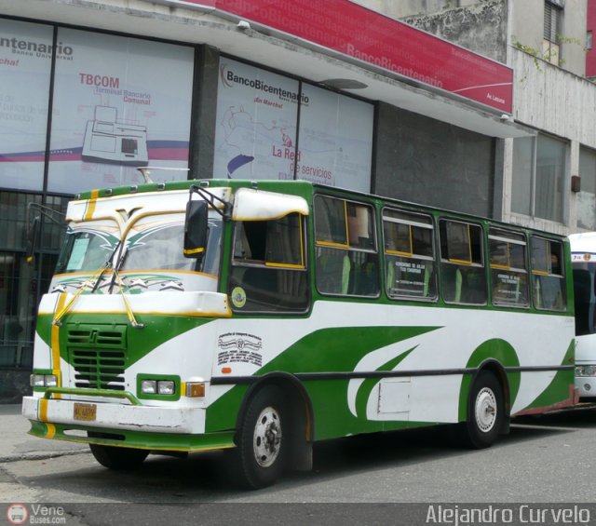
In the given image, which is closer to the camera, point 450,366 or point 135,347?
point 135,347

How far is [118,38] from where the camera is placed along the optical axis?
50.1 ft

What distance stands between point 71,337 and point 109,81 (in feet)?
25.0

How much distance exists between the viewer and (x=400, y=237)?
1038 cm

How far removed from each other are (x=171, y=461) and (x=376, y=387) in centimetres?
233

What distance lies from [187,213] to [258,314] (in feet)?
3.79

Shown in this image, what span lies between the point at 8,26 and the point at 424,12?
1369 cm

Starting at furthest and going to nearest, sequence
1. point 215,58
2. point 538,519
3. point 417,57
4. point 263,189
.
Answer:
point 417,57 > point 215,58 > point 263,189 > point 538,519

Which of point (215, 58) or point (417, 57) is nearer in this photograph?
point (215, 58)

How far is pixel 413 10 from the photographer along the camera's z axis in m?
25.3

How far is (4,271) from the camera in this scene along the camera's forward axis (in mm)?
14547

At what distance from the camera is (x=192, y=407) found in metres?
7.80

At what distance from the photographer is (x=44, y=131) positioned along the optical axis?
14.7 meters

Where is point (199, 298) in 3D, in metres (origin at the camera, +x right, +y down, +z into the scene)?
(-0.81, 0.29, 7.94)

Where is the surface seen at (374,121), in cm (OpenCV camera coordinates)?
(155, -286, 1944)

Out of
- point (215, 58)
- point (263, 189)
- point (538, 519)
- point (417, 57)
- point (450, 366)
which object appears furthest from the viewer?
point (417, 57)

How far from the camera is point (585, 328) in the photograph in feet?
47.3

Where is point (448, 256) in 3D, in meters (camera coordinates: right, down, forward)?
(1.73, -0.08, 11.09)

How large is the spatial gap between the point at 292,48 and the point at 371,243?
706 centimetres

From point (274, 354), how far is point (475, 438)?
150 inches

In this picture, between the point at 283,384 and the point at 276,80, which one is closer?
the point at 283,384

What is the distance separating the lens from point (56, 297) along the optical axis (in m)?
8.73

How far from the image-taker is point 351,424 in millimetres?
9484
